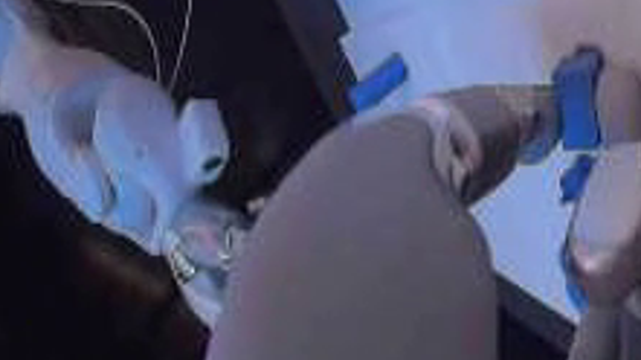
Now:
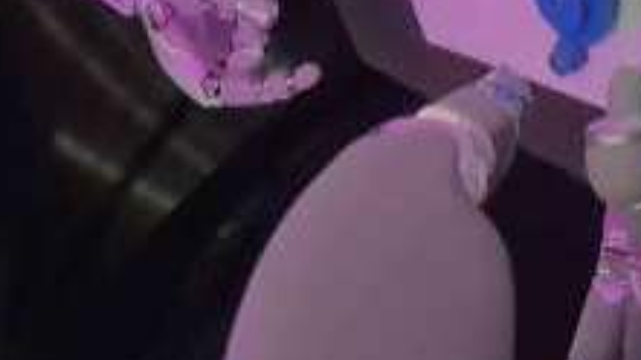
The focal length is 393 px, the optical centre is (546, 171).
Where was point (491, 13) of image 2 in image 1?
[522, 260]
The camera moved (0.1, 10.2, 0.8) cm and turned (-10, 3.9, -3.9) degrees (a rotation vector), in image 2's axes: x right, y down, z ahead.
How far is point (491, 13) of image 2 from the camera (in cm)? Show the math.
In image 1: (522, 260)
Lens distortion: too large to triangulate
Estimated depth ≈ 30.5 cm
